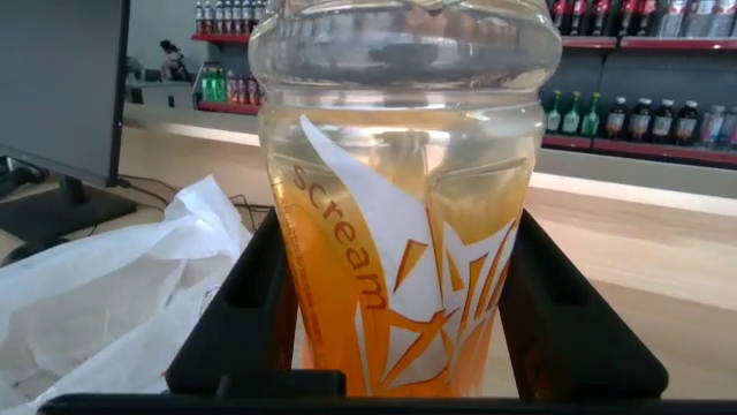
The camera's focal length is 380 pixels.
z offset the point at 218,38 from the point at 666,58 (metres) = 0.55
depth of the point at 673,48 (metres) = 1.61
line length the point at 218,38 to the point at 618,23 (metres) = 2.02
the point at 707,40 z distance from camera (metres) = 1.42
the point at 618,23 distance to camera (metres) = 1.54
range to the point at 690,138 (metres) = 1.54
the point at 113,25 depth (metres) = 0.48
